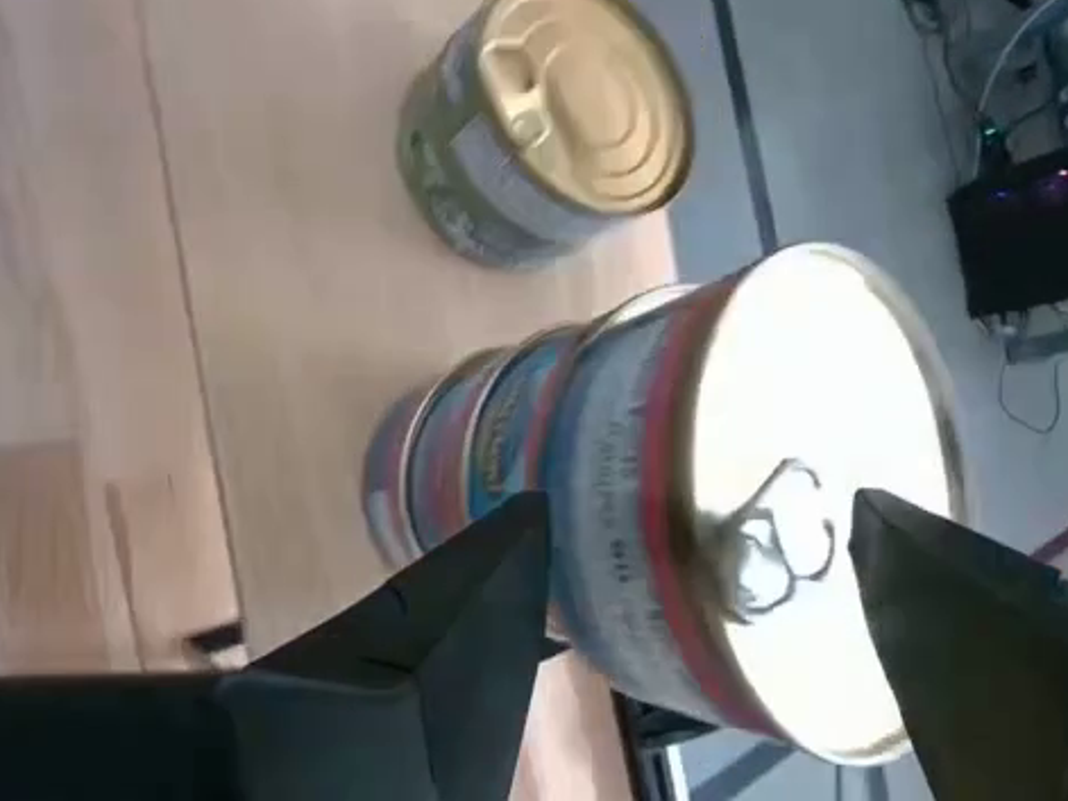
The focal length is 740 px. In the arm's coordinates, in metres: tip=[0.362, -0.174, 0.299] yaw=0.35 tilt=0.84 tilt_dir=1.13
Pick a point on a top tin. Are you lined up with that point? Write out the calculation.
Top tin: at (579, 82)
Going straight down, the gripper lands at: (713, 517)
Gap right in the image ≈ 0.039 m, ignoring height (the point only appears left of the landing spot because of the viewpoint)
Gap up in the image ≈ 0.139 m
Image right, in the arm's axes = (cos(yaw), sin(yaw)) = (cos(0.35), sin(0.35)) = (0.939, 0.343)
Image up, in the arm's axes = (-sin(yaw), cos(yaw)) = (-0.343, 0.939)
Move = gap right × image right + gap up × image up = 0.039 × (0.939, 0.343) + 0.139 × (-0.343, 0.939) = (-0.011, 0.144) m
Goal = tip + move = (0.362, -0.174) + (-0.011, 0.144) = (0.351, -0.030) m
Distance to move = √((-0.011)² + 0.144²) = 0.144 m
Lined up (within 0.02 m)? 0.144 ≥ 0.02, so no
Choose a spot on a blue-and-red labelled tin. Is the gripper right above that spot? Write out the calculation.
Blue-and-red labelled tin: at (438, 448)
Going straight down, the gripper lands at: (713, 517)
Gap right in the image ≈ -0.001 m
Gap up in the image ≈ 0.018 m
Image right, in the arm's axes = (cos(yaw), sin(yaw)) = (cos(0.35), sin(0.35)) = (0.939, 0.343)
Image up, in the arm's axes = (-sin(yaw), cos(yaw)) = (-0.343, 0.939)
Move = gap right × image right + gap up × image up = -0.001 × (0.939, 0.343) + 0.018 × (-0.343, 0.939) = (-0.007, 0.017) m
Goal = tip + move = (0.362, -0.174) + (-0.007, 0.017) = (0.355, -0.157) m
Distance to move = √((-0.007)² + 0.017²) = 0.018 m
Lined up (within 0.02 m)? 0.018 < 0.02, so yes
